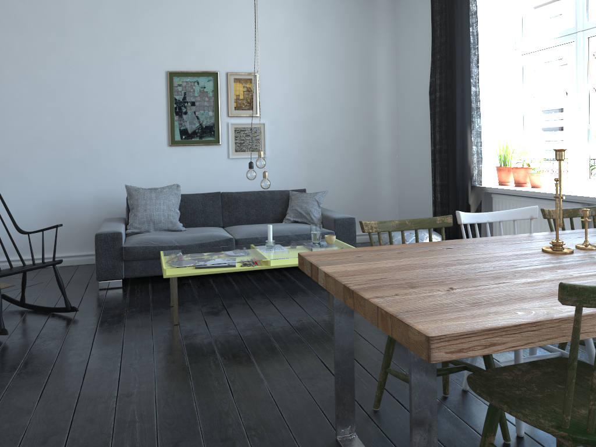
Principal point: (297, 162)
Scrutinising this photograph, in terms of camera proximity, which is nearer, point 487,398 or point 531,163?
point 487,398

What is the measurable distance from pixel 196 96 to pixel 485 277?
4.48 metres

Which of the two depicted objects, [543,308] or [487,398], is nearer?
[543,308]

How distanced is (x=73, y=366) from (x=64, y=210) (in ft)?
9.39

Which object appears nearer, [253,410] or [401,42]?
[253,410]

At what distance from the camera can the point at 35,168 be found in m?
5.20

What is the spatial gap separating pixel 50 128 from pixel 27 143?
267mm

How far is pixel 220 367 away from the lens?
2.70m

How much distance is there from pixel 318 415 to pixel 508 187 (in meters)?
3.11

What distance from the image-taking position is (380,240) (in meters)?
2.26

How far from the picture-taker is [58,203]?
207 inches

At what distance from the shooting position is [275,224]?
528cm

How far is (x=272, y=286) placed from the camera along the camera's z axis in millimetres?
4320

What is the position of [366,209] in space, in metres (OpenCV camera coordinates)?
(0.83, 0.57, 6.25)

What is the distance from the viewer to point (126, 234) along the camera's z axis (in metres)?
5.01

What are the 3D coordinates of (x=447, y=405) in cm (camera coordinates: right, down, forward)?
(66, 107, 225)

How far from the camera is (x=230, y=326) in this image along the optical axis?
3331mm

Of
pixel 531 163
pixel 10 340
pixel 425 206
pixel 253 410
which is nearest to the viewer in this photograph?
pixel 253 410

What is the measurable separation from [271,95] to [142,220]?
2.06m

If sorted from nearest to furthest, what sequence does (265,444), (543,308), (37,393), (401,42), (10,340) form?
(543,308) < (265,444) < (37,393) < (10,340) < (401,42)

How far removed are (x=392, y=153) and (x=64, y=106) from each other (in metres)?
3.75

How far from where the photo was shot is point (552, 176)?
15.1ft

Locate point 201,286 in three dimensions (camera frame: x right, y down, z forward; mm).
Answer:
(-818, 1056, 4355)
